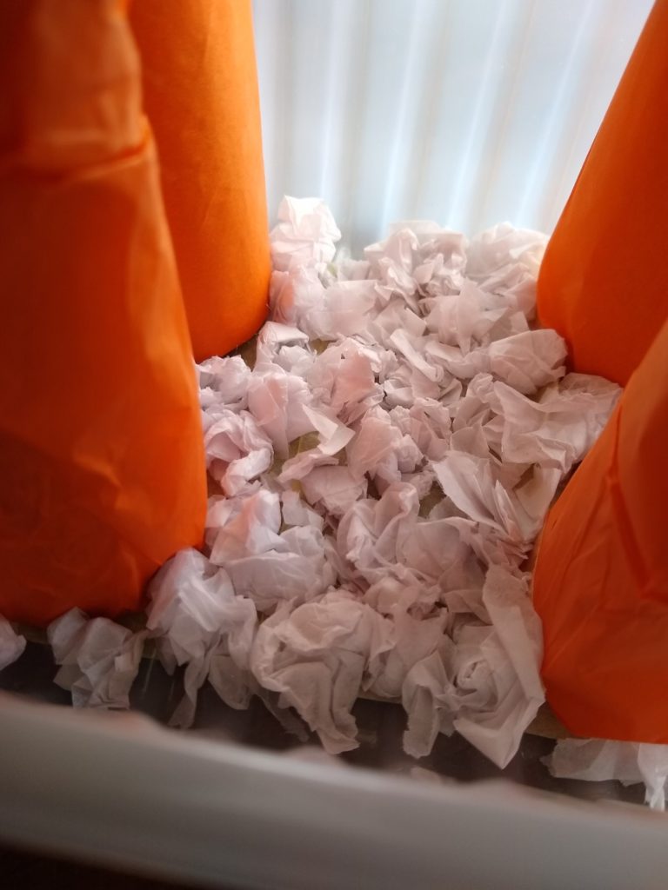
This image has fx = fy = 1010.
(1) Would you mind estimating how wide the crumpled white tissue paper at column 96, row 659 is?
Solution: 3.6 cm
